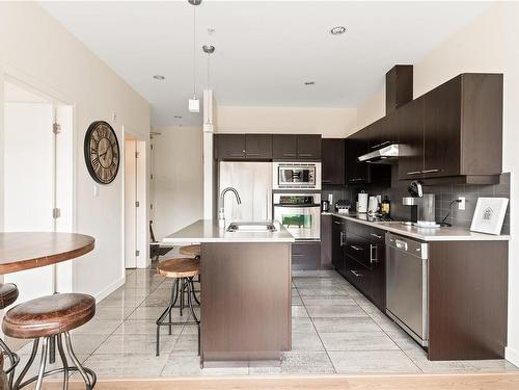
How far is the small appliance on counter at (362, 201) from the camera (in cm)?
468.4
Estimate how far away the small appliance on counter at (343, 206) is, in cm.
494.5
